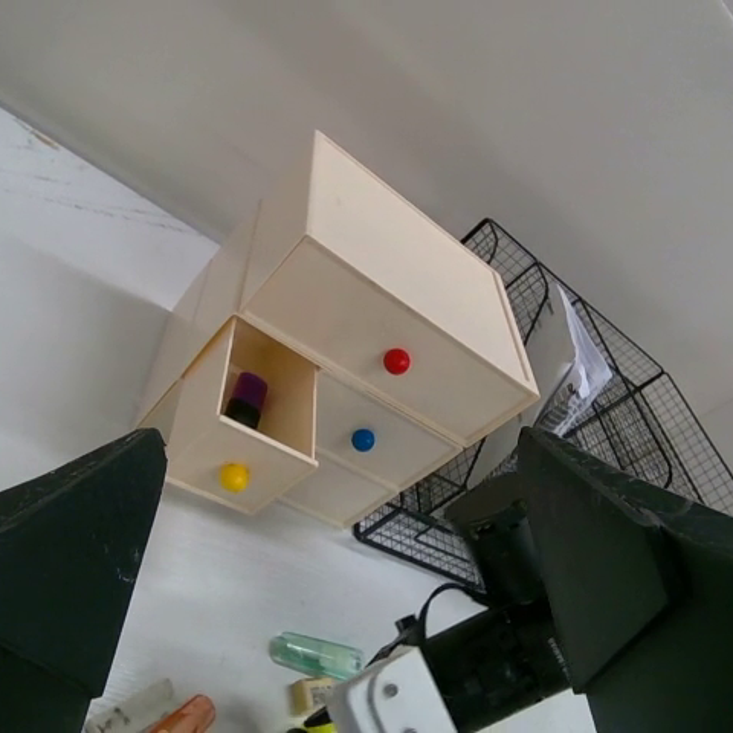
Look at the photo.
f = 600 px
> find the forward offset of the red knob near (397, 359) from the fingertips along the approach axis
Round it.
About 20 cm.
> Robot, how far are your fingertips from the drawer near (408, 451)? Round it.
About 37 cm.
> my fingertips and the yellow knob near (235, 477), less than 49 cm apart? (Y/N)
Y.
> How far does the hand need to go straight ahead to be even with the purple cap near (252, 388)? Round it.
About 20 cm.
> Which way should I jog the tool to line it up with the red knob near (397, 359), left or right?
Right.
